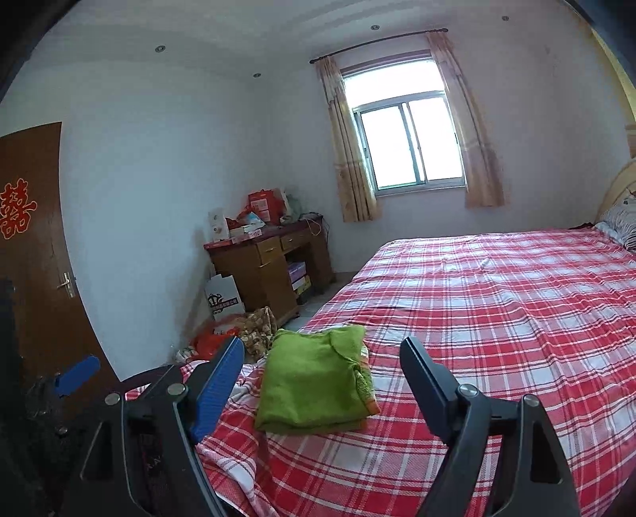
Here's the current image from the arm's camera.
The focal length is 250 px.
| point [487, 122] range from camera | 1.576m |
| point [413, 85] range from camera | 1.838m |
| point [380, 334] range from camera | 0.586m |
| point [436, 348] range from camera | 0.474m |
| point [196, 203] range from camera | 1.859m |
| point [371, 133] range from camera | 2.231m |
